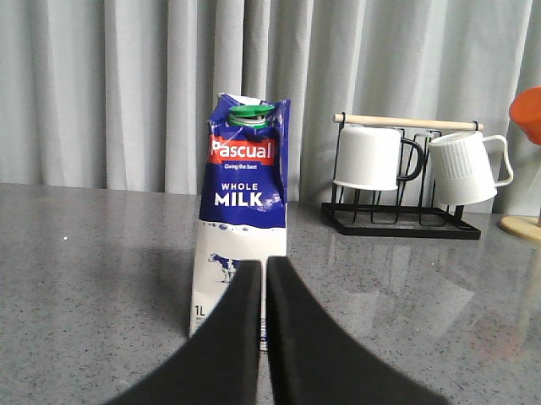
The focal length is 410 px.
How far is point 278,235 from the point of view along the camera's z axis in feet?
1.033

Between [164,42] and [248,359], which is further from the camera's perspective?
[164,42]

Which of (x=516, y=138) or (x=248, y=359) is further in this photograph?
(x=516, y=138)

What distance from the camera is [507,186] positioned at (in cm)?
81.6

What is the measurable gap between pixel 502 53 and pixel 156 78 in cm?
60.6

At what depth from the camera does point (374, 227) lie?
0.652m

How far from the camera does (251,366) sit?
0.235 ft

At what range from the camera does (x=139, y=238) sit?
55.0 centimetres

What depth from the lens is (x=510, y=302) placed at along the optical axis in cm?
45.8

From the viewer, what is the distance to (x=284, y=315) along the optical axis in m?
0.084

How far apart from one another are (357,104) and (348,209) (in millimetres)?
192

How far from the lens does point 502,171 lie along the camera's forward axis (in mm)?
647

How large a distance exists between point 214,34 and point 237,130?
483mm

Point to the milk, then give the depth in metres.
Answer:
(243, 212), 0.309 metres

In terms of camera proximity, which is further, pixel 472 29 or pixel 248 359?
pixel 472 29

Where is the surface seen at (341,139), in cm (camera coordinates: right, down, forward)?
(10.3, -6.5, 61.0)

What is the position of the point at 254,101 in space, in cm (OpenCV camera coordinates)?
(-1.4, -7.0, 35.2)

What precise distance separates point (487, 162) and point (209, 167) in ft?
1.604
